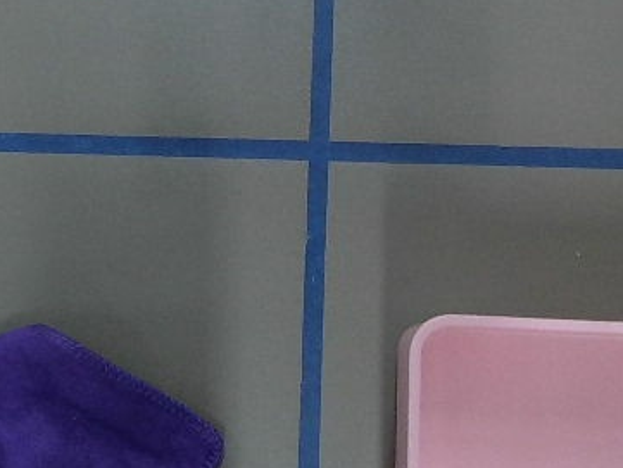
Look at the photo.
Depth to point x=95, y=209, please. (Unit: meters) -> Its depth is about 0.396 m.
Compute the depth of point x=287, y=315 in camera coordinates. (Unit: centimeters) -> Looks like 39.6 cm.
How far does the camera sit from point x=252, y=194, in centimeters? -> 39.8 cm or so.
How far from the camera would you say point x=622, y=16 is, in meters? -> 0.405 m from the camera.
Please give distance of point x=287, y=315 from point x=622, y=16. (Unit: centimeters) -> Looks like 22.2 cm.
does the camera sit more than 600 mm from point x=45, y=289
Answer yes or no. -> No
